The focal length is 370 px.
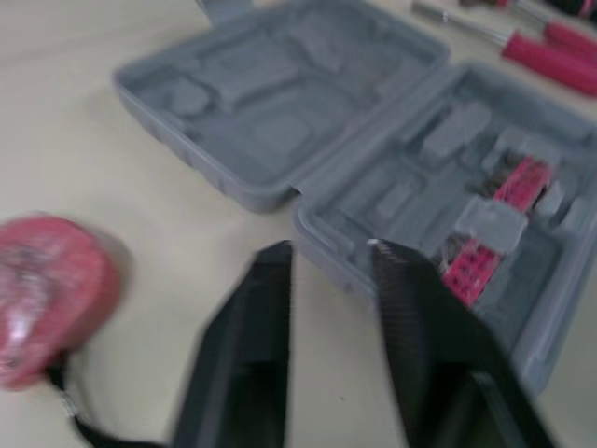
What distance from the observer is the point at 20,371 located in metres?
0.12

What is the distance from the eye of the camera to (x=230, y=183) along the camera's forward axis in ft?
0.59

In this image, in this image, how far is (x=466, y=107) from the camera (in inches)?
9.34

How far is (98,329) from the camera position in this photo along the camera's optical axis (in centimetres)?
14.6

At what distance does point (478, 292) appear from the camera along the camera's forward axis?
155 millimetres

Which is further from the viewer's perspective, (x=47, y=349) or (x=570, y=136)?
(x=570, y=136)

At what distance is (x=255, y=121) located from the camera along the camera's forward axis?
0.723 ft

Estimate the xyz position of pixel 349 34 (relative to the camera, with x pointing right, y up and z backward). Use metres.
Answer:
(0.039, 0.148, -0.286)

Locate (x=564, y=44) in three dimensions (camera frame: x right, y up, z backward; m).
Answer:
(0.234, 0.157, -0.320)

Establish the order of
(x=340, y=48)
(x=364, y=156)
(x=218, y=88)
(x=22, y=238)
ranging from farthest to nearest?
(x=340, y=48), (x=218, y=88), (x=364, y=156), (x=22, y=238)

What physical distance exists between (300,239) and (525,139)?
0.17 meters

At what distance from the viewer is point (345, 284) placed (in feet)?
0.51

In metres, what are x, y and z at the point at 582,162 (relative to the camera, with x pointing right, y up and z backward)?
(0.178, 0.038, -0.228)

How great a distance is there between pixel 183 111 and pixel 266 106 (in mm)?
50

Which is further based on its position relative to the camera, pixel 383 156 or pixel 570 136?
pixel 570 136

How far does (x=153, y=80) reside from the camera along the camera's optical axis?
22.3 cm

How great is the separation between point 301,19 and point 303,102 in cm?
9.8

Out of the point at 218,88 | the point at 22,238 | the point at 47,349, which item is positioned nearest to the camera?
the point at 47,349

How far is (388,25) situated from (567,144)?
151mm

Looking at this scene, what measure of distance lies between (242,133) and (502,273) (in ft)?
0.51

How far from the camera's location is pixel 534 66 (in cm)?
29.5

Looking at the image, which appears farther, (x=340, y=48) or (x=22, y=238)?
(x=340, y=48)

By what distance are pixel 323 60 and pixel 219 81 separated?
79 millimetres
